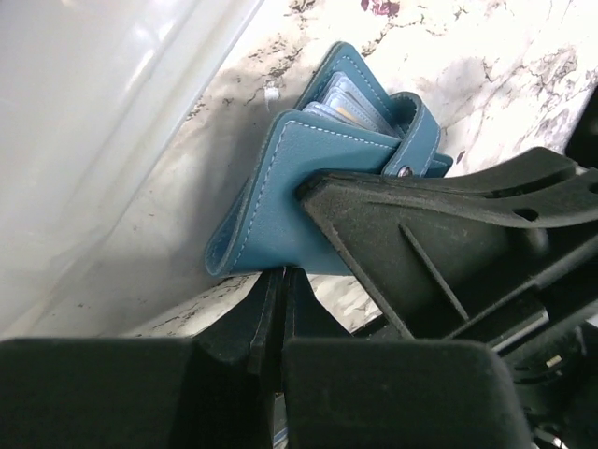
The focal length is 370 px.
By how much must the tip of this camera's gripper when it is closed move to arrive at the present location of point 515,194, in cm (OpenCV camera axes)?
(9.6, -3.3, 0.2)

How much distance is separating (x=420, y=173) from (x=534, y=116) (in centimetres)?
21.5

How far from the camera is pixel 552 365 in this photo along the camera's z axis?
0.183m

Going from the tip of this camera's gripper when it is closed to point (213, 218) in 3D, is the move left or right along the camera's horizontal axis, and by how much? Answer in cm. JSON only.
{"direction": "left", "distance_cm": 2.4}

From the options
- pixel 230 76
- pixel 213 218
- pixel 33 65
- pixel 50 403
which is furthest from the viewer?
pixel 213 218

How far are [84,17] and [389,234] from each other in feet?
0.351

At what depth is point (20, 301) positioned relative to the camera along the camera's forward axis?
0.096 m

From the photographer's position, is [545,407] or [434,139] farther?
[545,407]

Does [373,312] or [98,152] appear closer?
[98,152]

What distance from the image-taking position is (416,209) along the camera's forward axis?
5.21 inches

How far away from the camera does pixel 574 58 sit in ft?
0.963

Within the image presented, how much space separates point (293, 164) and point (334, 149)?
0.053 feet

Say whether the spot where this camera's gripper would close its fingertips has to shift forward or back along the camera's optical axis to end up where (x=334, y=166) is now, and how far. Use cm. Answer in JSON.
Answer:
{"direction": "back", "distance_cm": 2.1}

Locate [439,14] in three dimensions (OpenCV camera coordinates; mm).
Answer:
(57, -88, 149)

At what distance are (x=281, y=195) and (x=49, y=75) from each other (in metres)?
0.069

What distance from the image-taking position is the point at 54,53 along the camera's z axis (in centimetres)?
7.4

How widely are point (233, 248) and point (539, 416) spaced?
0.676ft

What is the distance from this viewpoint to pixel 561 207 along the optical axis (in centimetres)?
13.7

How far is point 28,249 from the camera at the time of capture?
3.55 inches

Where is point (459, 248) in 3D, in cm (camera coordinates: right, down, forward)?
(6.2, 0.8, 14.5)

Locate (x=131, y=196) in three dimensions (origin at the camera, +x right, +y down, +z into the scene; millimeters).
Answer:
(-48, -9, 101)

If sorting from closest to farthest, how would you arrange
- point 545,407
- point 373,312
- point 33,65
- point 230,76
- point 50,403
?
point 50,403, point 33,65, point 230,76, point 545,407, point 373,312

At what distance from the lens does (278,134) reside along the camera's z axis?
0.110m

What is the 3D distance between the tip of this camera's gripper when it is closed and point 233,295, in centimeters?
2.5

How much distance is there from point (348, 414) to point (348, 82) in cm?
12.1

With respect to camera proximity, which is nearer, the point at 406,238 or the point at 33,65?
the point at 33,65

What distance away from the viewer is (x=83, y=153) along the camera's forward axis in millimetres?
87
